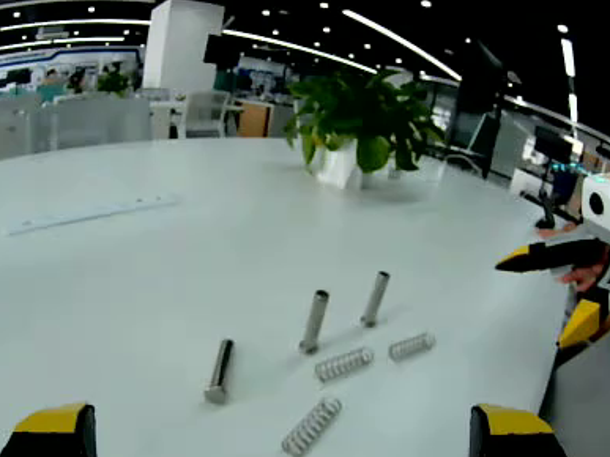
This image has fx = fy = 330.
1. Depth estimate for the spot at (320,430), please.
19.6 cm.
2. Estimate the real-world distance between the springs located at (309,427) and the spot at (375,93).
64.4 cm.
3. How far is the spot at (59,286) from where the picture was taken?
27.5 cm.
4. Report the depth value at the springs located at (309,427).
19.5 cm.
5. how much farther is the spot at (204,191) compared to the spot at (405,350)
32.9 cm.
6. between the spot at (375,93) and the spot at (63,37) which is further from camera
The spot at (63,37).
